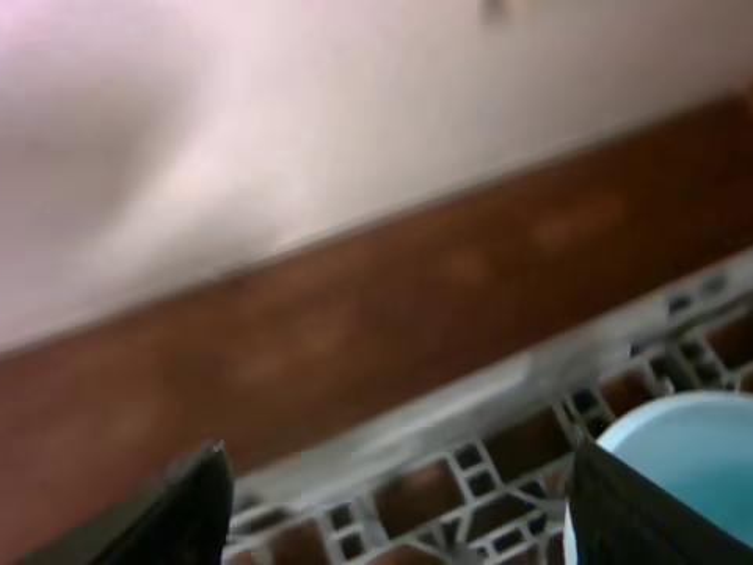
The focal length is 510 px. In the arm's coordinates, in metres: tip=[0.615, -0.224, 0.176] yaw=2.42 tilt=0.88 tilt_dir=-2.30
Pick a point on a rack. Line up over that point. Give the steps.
Rack: at (496, 470)
Where the gripper would land: (394, 504)
Offset right in the image ~ 0.050 m
Offset up in the image ~ 0.016 m
Image right, in the arm's axes = (cos(yaw), sin(yaw)) = (cos(2.42), sin(2.42)) = (-0.751, 0.661)
Image up, in the arm's axes = (-sin(yaw), cos(yaw)) = (-0.661, -0.751)
Move = offset right * image right + offset up * image up = 0.050 * (-0.751, 0.661) + 0.016 * (-0.661, -0.751) = (-0.048, 0.021) m
New position = tip + move = (0.615, -0.224) + (-0.048, 0.021) = (0.567, -0.203) m
Distance to move = sqrt((-0.048)**2 + 0.021**2) = 0.052 m
Lined up before the move (within 0.02 m)? 0.052 >= 0.02, so no
